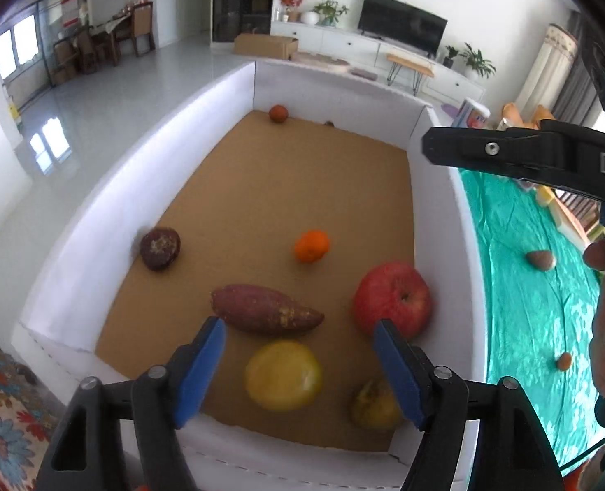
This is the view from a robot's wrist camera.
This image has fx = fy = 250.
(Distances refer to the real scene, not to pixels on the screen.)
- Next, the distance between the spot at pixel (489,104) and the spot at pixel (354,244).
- roughly 303.2cm
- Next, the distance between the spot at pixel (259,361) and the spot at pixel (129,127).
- roughly 178.7cm
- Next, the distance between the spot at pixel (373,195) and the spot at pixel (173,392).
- roughly 31.4cm
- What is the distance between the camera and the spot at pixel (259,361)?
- roughly 15.7cm
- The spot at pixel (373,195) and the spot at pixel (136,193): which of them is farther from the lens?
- the spot at pixel (373,195)
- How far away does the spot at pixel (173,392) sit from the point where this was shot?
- roughly 6.1cm
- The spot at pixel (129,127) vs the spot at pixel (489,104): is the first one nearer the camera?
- yes
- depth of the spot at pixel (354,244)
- roughly 27.5cm
